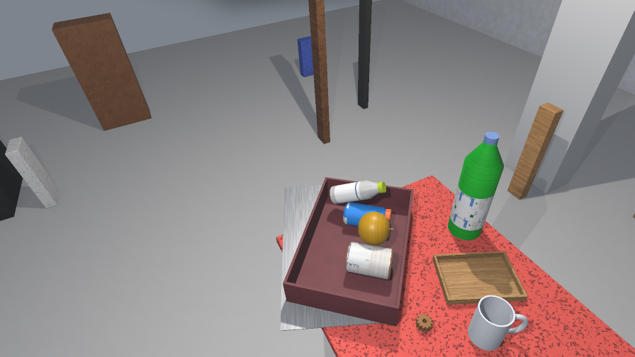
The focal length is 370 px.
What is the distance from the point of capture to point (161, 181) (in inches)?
101.23

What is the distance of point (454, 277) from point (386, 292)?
177mm

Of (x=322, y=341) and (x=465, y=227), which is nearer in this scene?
(x=465, y=227)

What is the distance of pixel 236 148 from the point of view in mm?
2826

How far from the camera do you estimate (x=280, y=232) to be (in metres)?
2.149

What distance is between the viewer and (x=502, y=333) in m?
0.722

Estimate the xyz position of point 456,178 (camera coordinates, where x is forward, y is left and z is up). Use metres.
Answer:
(2.421, -0.921, 0.002)

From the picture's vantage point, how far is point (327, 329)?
0.823 metres

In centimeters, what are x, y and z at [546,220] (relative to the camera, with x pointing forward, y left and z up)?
(210.1, -131.3, -24.2)

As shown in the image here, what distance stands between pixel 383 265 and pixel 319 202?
27.5 centimetres

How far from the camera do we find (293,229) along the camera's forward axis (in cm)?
105.1

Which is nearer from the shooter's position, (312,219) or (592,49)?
(312,219)

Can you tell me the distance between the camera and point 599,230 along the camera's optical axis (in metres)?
2.025

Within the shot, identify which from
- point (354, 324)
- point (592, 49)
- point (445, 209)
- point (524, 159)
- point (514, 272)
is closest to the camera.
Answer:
point (354, 324)

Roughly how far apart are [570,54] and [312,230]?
1731 millimetres

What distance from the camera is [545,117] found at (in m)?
1.900

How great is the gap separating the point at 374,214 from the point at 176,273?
57.76 inches

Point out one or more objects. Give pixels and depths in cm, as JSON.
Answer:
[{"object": "bottle", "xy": [476, 188], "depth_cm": 87.3}, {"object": "mug", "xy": [497, 315], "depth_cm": 77.8}, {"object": "can", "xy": [369, 260], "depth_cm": 87.2}]
